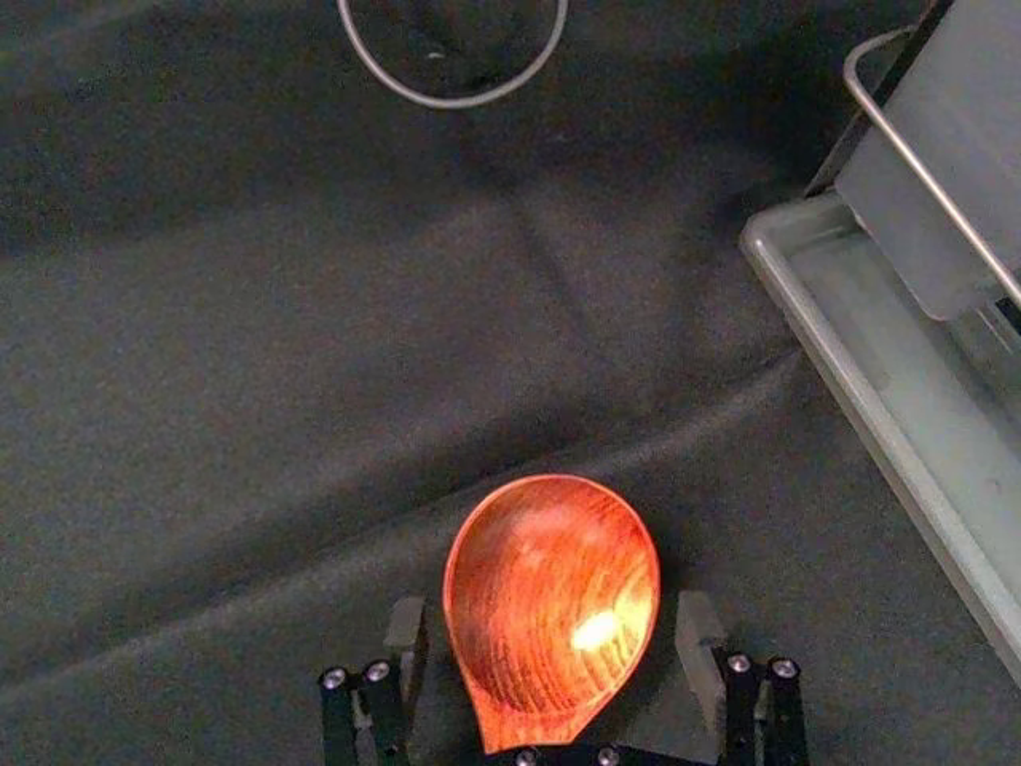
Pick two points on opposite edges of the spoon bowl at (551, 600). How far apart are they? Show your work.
Real span ≈ 6.3 cm
Edge pixels: (446, 624), (660, 593)
Span in pixels = √((660 − 446)² + (624 − 593)²) = 216 px
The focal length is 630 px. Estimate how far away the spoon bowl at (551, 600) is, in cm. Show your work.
Depth = focal length × real span / span in pixels = 630 × 6.3 / 216 = 18.4 cm
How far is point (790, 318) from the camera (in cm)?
23.6
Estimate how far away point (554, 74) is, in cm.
28.8
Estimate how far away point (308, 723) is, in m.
0.192
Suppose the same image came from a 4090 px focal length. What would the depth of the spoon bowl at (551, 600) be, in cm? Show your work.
Depth = focal length × real span / span in pixels = 4090 × 6.3 / 216 = 119.3 cm
